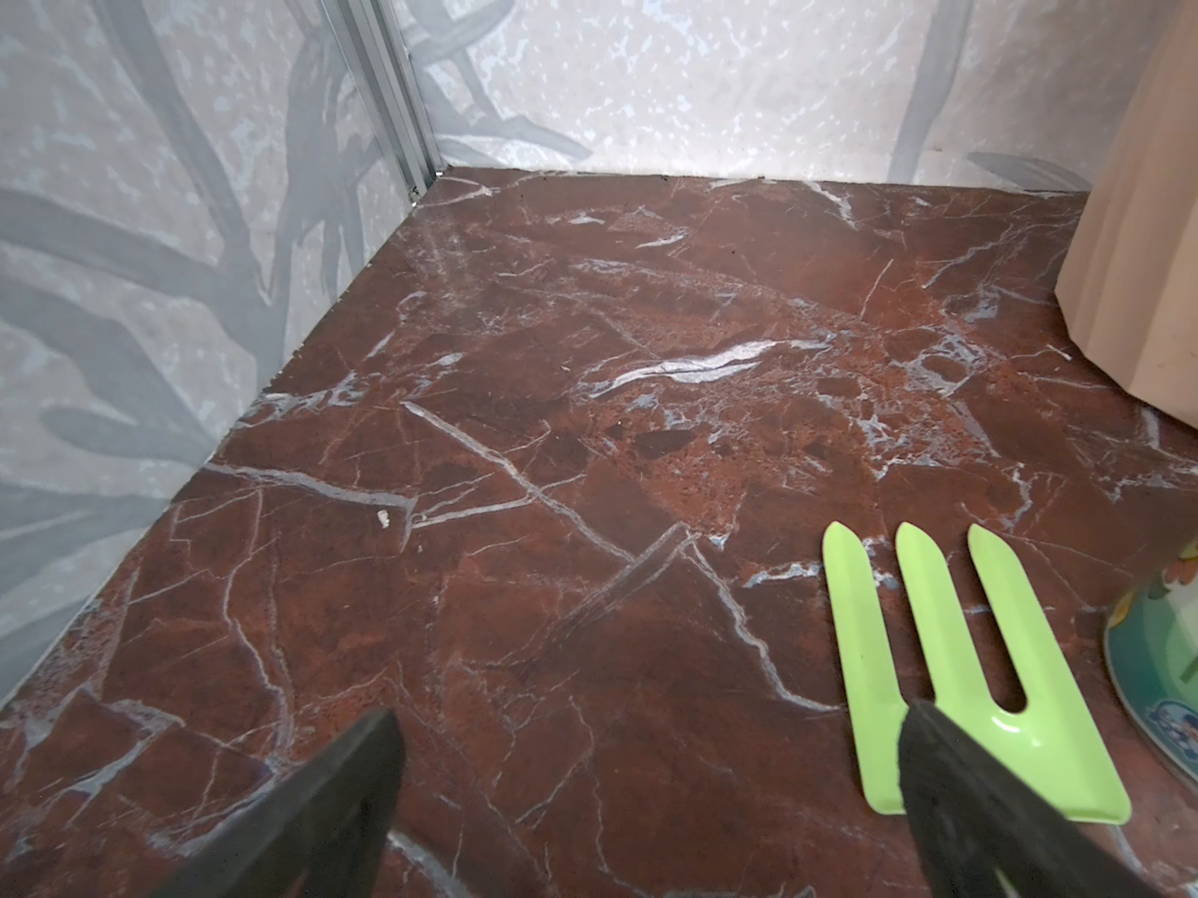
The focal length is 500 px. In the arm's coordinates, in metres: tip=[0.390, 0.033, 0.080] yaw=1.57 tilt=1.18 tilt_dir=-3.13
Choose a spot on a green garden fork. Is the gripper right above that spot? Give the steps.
Green garden fork: at (940, 620)
Going straight down, the gripper lands at: (655, 796)
Gap right in the image ~ 0.097 m
Gap up in the image ~ 0.045 m
Image right, in the arm's axes = (cos(yaw), sin(yaw)) = (cos(1.57), sin(1.57)) = (0.001, 1.000)
Image up, in the arm's axes = (-sin(yaw), cos(yaw)) = (-1.000, 0.001)
Move = gap right * image right + gap up * image up = 0.097 * (0.001, 1.000) + 0.045 * (-1.000, 0.001) = (-0.045, 0.097) m
Target = tip + move = (0.390, 0.033) + (-0.045, 0.097) = (0.345, 0.130) m
Length of the move = sqrt((-0.045)**2 + 0.097**2) = 0.107 m
Lined up (within 0.02 m)? 0.107 >= 0.02, so no
